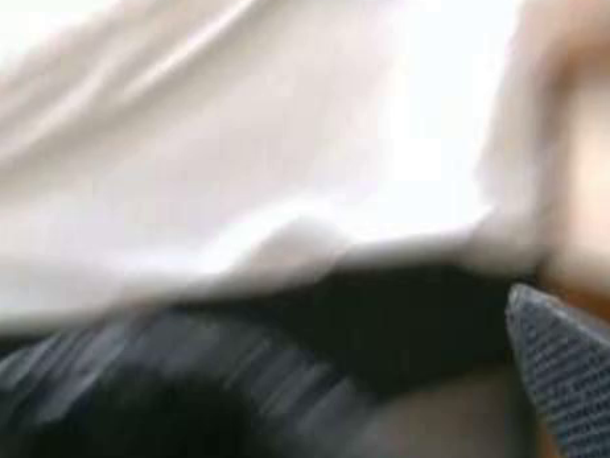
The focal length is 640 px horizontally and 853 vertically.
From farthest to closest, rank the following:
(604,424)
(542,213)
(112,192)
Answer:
1. (542,213)
2. (112,192)
3. (604,424)

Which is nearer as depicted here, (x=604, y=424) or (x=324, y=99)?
(x=604, y=424)

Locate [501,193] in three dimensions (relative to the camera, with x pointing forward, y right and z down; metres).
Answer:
(0.729, 0.199, -0.026)

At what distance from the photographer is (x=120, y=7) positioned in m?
0.499

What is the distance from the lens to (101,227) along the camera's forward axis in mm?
525

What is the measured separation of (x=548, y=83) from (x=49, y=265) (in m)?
0.533

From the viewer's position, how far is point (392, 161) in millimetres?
672

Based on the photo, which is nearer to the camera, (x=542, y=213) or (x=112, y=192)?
(x=112, y=192)

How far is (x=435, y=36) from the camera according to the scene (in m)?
0.697

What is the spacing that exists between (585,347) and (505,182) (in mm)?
643

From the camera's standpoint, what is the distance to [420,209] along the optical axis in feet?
2.238

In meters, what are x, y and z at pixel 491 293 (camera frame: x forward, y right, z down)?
(0.746, 0.197, 0.055)

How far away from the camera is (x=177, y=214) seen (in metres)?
0.563

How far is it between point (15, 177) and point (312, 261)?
27.8cm

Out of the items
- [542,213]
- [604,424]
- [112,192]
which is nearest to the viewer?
[604,424]

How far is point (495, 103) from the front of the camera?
0.719 m

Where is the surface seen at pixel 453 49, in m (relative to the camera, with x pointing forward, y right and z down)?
(0.700, 0.143, -0.133)

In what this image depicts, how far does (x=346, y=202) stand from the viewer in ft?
2.122

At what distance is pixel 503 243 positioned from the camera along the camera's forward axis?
0.737 m

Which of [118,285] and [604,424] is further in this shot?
[118,285]

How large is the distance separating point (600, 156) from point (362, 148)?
0.683ft

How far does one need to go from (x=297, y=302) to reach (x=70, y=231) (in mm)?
222

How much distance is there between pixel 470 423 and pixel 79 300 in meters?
0.468
